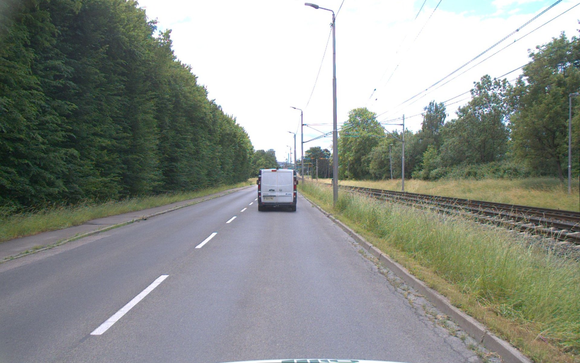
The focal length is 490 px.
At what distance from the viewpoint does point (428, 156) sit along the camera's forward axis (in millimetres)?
77306

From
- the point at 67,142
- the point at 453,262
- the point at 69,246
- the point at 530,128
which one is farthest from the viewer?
the point at 530,128

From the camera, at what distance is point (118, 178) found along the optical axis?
2531 centimetres

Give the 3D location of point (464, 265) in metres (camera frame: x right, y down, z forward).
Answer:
(2.60, 1.26, 7.47)

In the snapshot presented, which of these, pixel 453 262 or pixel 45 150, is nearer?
pixel 453 262

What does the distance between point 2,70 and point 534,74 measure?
38.1 m

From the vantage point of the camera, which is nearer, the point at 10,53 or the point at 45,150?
the point at 10,53

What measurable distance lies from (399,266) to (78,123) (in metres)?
18.1

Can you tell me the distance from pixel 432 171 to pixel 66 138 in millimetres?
61300

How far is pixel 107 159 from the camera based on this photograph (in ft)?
82.3

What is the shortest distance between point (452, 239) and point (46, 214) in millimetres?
15845

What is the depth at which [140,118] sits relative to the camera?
2913 centimetres

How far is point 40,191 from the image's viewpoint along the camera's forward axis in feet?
60.9

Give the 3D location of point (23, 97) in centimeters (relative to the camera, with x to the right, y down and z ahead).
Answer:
(-1013, -288, 1822)

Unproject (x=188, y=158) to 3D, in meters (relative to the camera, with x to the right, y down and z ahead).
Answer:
(-10.43, -1.82, 47.73)

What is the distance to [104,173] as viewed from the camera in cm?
2625

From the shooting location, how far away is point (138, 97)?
29.6 meters

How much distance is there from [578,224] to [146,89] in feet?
91.2

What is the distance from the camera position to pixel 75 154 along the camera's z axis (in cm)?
2198

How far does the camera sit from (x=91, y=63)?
71.0 feet

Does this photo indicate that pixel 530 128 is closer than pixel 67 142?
No

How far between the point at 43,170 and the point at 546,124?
114 feet

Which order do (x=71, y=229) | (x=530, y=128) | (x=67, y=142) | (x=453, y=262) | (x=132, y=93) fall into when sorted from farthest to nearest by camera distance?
(x=530, y=128) > (x=132, y=93) > (x=67, y=142) > (x=71, y=229) > (x=453, y=262)
